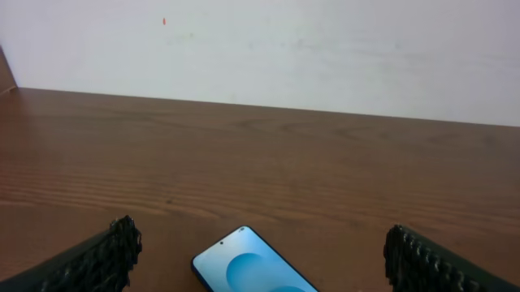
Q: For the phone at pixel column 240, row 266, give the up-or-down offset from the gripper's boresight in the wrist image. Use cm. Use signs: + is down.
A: +14.6
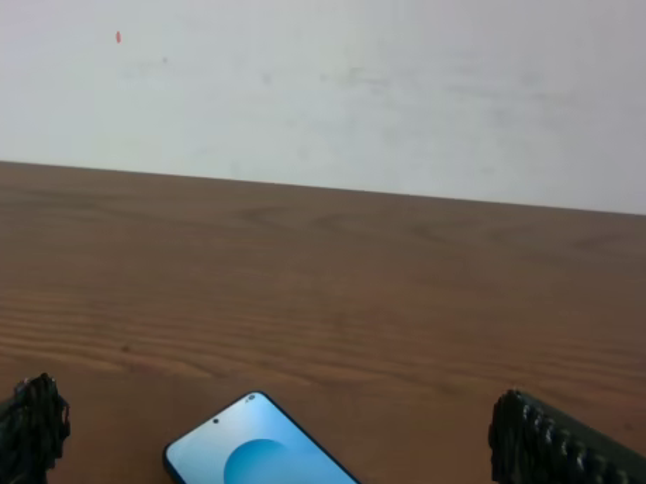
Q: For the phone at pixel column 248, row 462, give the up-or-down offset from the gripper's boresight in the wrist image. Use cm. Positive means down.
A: +14.5
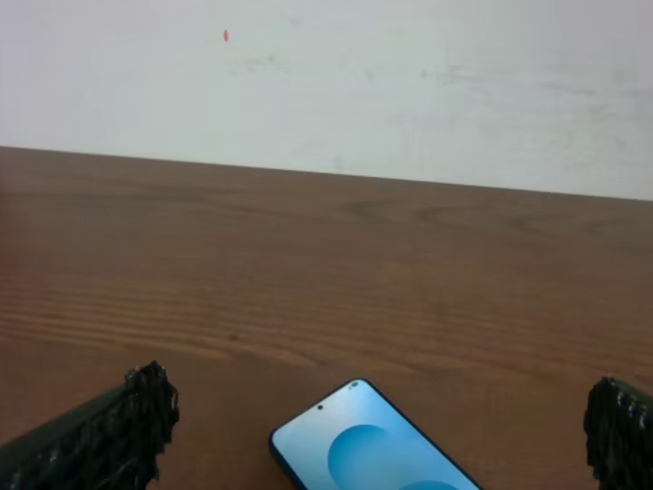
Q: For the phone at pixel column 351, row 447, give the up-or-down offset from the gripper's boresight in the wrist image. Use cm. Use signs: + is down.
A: +14.5
